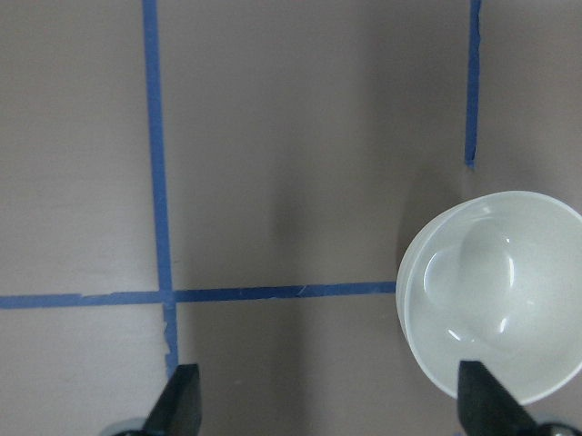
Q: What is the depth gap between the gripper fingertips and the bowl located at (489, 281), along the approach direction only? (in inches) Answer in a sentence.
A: The remaining forward travel before the fingers are even with the bowl located at (489, 281) is 7.5 inches.
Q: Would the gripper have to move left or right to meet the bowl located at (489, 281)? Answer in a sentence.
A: The side of the gripper that the bowl located at (489, 281) is on is the right.
